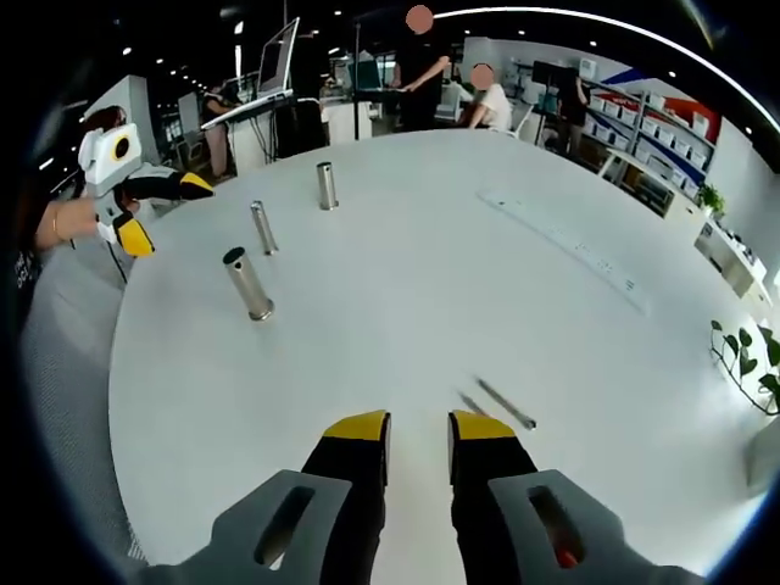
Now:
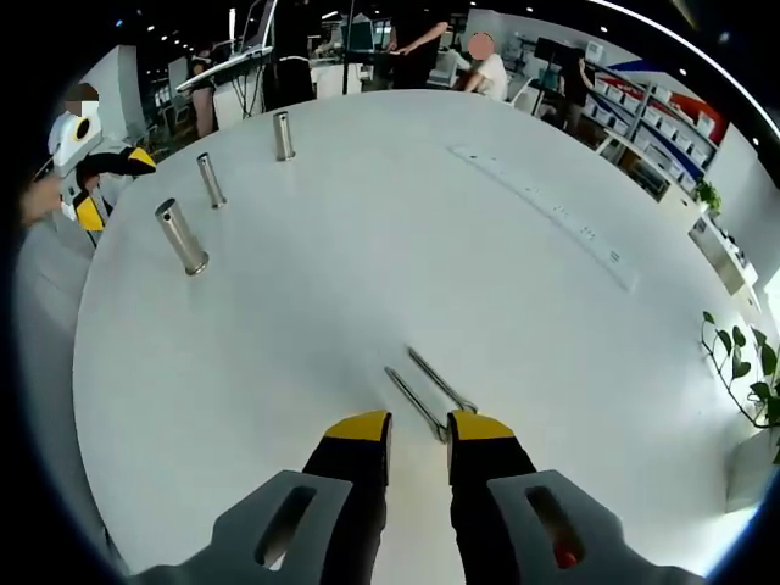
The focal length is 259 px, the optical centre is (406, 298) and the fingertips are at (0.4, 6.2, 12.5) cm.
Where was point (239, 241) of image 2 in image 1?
[303, 290]
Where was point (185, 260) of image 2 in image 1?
[251, 305]
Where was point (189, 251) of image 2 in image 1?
[256, 298]
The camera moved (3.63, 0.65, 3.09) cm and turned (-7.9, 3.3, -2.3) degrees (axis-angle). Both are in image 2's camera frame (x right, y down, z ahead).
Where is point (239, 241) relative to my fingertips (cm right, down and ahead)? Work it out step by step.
Same point in image 1: (303, 290)
Lens distortion: too large to triangulate
Estimated depth ≈ 18.3 cm
Right of the camera ≈ -14.2 cm
Down from the camera ≈ -4.8 cm
From the fingertips = (right, down, depth) − fingertips = (-14.2, -4.8, 18.3) − (0.4, 6.2, 12.5) = (-14.6, -11.0, 5.8) cm
Between the fingers? no
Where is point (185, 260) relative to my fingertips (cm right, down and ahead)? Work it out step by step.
Same point in image 1: (251, 305)
Lens distortion: too large to triangulate
Estimated depth ≈ 14.7 cm
Right of the camera ≈ -17.5 cm
Down from the camera ≈ -3.0 cm
From the fingertips = (right, down, depth) − fingertips = (-17.5, -3.0, 14.7) − (0.4, 6.2, 12.5) = (-17.9, -9.2, 2.2) cm
Between the fingers? no
